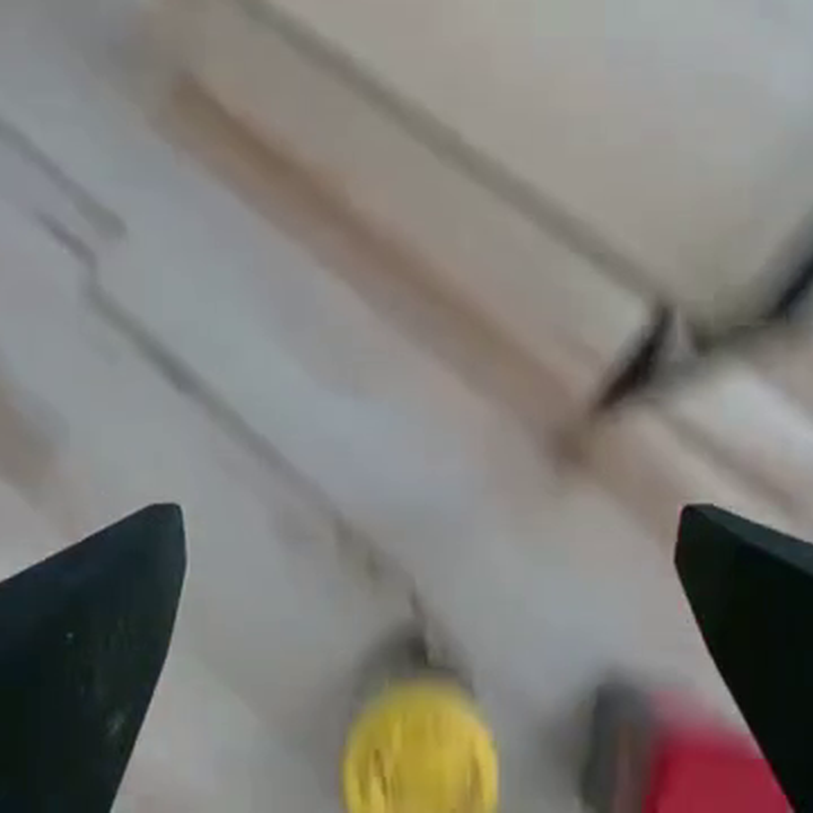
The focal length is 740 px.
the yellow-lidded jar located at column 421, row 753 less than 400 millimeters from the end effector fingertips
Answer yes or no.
yes
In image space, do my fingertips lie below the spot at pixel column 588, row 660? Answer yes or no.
no
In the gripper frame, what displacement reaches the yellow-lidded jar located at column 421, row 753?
6 millimeters right; 121 millimeters down; 76 millimeters forward
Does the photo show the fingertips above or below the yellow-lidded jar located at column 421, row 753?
above
